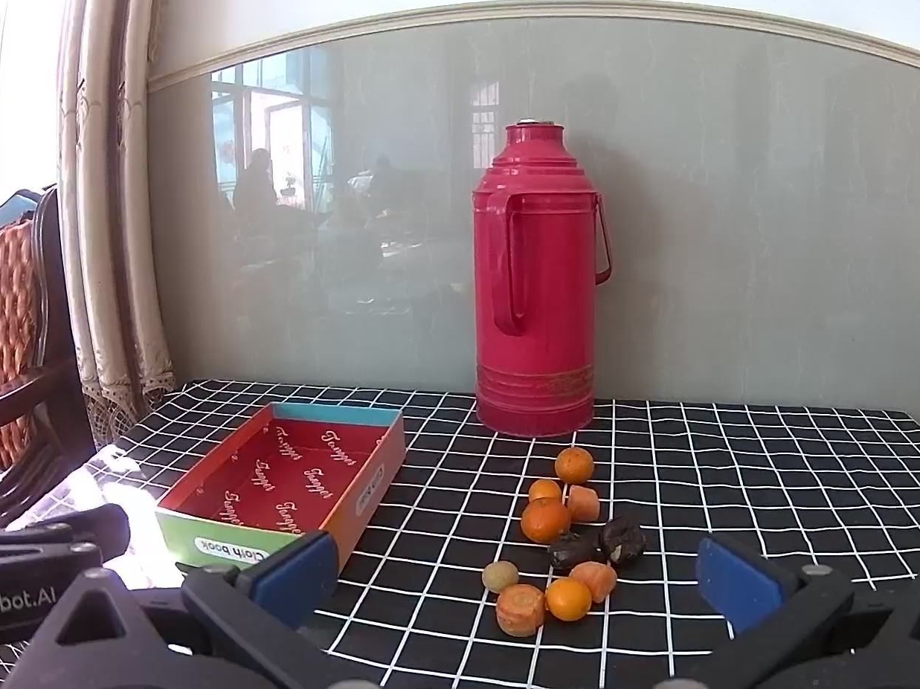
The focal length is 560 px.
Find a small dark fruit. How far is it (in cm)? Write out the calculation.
Position in the image: (622, 539)
Edges: (609, 522), (634, 560)
Apparent size = √((634 − 609)² + (560 − 522)²) = 45 px
Physical size ≈ 3.8 cm
Distance from the camera = focal length × physical size ÷ apparent size = 560 × 3.8 ÷ 45 = 47.3 cm
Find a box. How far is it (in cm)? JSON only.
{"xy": [295, 470], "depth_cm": 57.0}
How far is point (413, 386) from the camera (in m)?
0.82
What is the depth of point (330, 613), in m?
0.38
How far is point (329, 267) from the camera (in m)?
0.77
